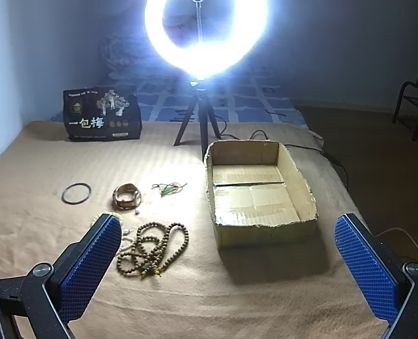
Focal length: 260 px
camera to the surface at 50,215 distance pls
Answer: I'd say 44.8 cm.
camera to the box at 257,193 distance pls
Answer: I'd say 51.5 cm.
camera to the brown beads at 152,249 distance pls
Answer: I'd say 40.5 cm.
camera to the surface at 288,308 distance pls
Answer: I'd say 31.0 cm.
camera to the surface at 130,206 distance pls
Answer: I'd say 48.6 cm.
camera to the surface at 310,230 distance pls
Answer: I'd say 38.4 cm.
